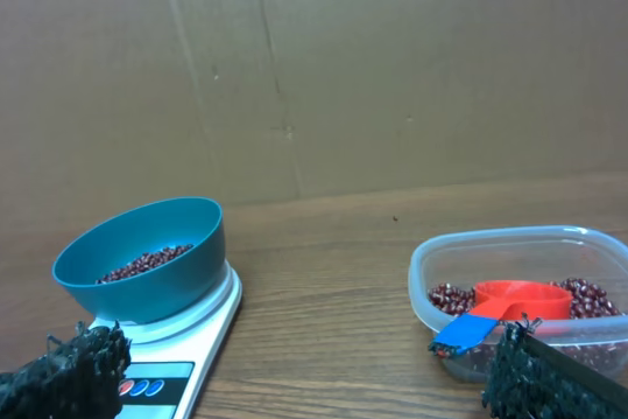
Q1. In this image, how far are the gripper's fingertips from the scoop at pixel <478, 321>?
A1. Estimated at 167 millimeters.

Q2. Which way should I jog the tool to line it up with the white scale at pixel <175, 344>, left or right?
A2. My answer: left.

Q3. From the wrist camera, does the blue bowl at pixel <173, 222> show up left or right of the gripper?
A3. Left, I think.

Q4. How far does the hand need to go straight ahead to be even with the blue bowl?
A4. It's 336 millimeters.

Q5. How far does the arm still need to advance before the fingertips are even with the white scale?
A5. The white scale is 189 millimeters ahead.

